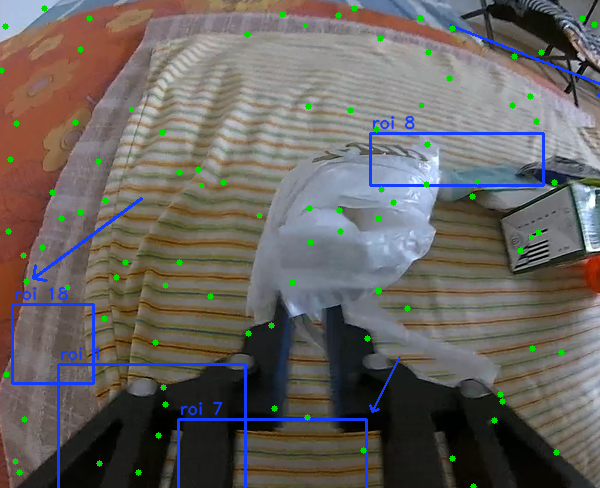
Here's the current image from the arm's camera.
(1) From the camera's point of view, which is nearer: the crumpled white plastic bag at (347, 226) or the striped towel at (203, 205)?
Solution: It looks like the crumpled white plastic bag is nearer.
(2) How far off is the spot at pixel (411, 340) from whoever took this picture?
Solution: About 14.8cm from the camera.
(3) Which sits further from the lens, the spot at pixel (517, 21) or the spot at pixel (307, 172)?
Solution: Farther: the spot at pixel (517, 21)
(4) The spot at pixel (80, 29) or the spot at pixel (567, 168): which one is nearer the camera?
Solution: The nearer one is the spot at pixel (567, 168).
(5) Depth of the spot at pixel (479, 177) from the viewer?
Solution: 18.5cm or so.
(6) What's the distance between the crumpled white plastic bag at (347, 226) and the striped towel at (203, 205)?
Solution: Roughly 9.2cm.
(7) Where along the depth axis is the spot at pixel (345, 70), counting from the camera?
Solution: 23.9cm from the camera.
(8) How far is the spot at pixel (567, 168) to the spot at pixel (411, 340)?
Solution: 17.9cm
